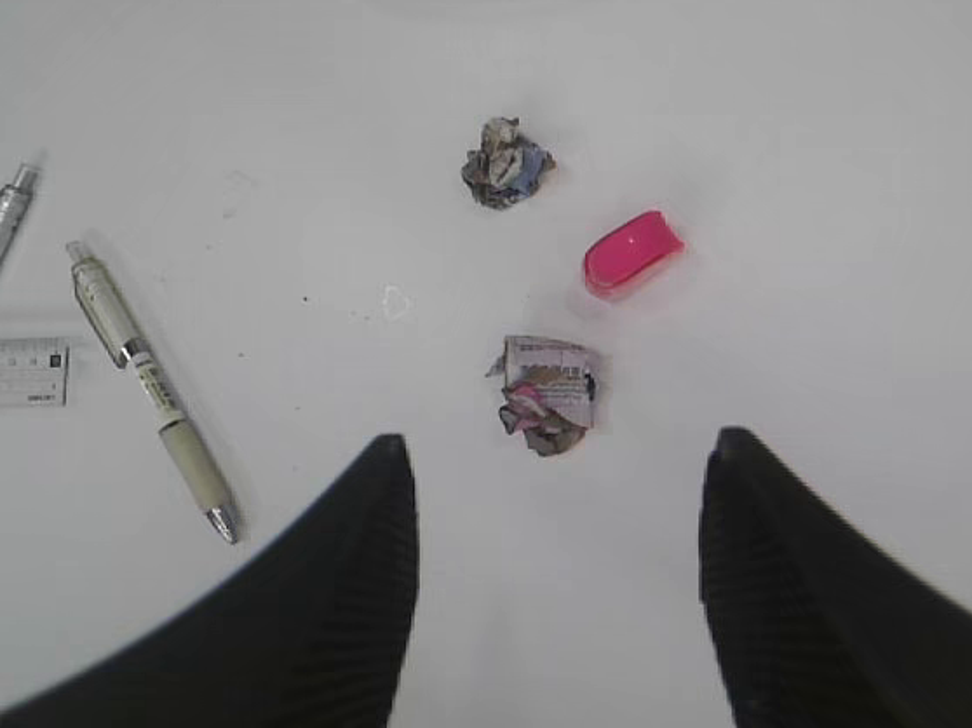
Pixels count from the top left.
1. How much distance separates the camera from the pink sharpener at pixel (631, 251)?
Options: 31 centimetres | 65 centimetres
31 centimetres
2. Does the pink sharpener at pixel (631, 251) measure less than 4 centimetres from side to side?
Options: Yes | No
Yes
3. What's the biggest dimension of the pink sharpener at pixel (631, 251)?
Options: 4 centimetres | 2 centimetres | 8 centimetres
4 centimetres
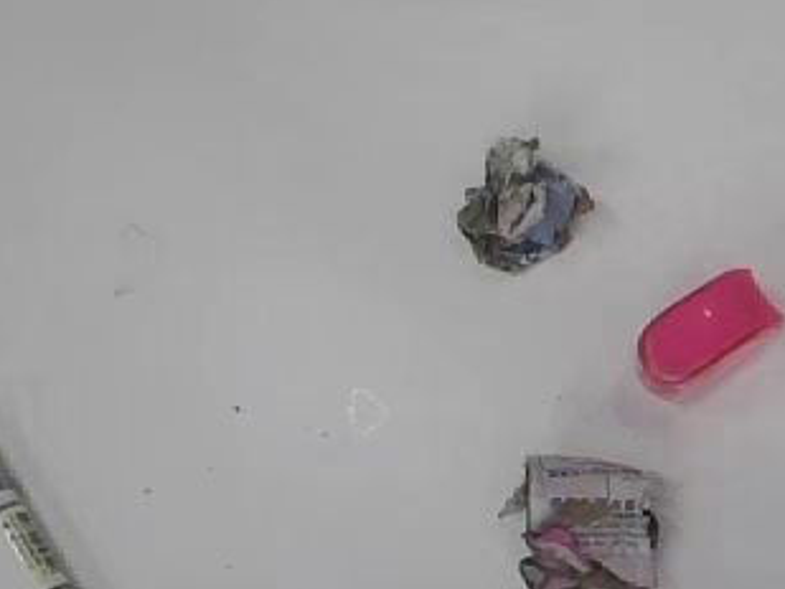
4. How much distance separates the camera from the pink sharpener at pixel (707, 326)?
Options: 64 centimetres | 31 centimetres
31 centimetres
